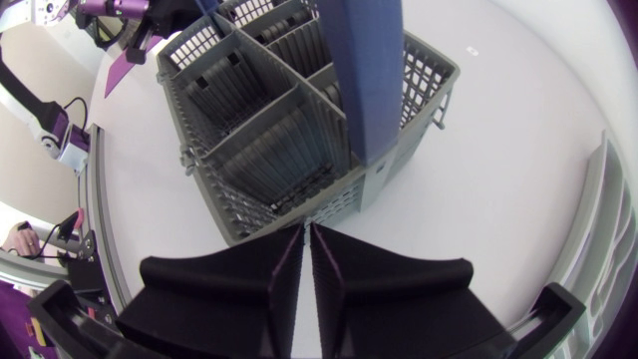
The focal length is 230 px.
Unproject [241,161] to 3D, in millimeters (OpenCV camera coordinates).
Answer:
(-48, -5, 154)

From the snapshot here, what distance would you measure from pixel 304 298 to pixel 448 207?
0.155m

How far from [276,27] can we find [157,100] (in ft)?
0.927

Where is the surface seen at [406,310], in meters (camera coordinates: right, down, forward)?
(0.019, 0.028, 0.036)

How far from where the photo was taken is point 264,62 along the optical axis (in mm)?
168

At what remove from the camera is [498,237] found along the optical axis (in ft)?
0.514

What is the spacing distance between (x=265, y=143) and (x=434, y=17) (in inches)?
14.15

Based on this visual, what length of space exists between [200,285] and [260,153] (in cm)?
12.6

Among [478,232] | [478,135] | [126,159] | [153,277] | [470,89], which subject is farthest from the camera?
[126,159]

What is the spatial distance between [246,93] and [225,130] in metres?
0.048

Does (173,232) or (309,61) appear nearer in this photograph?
(309,61)

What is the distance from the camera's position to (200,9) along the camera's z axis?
172 millimetres

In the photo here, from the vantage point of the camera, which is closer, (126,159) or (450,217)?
(450,217)

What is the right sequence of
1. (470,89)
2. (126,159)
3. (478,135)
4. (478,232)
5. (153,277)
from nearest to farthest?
(153,277) → (478,232) → (478,135) → (470,89) → (126,159)

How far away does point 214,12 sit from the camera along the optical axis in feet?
0.597

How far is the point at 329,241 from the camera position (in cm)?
7.2

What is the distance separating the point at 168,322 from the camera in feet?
0.094

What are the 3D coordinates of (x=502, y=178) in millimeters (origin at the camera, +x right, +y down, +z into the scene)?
(204, 10, 175)

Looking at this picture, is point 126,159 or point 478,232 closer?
point 478,232

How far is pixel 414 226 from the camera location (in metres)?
0.183

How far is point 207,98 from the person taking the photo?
207 mm

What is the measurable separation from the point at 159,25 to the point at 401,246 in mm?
320

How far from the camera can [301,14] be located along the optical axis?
0.196m
